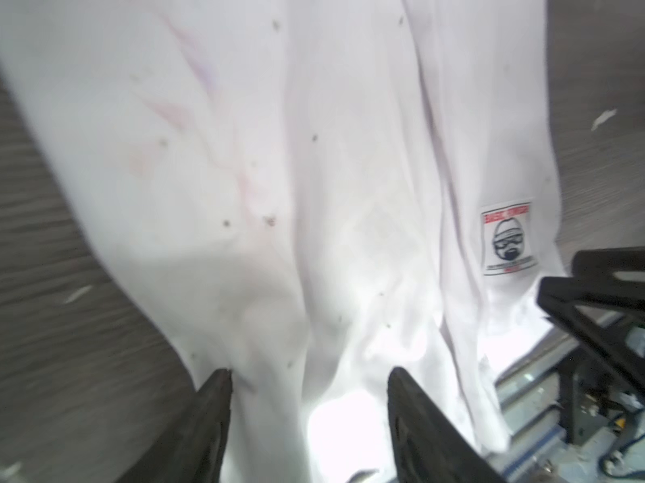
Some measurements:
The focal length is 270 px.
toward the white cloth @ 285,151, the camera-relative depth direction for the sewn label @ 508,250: closer
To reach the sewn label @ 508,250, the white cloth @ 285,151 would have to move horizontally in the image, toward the right.
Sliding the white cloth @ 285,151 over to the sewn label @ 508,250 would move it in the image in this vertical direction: down.
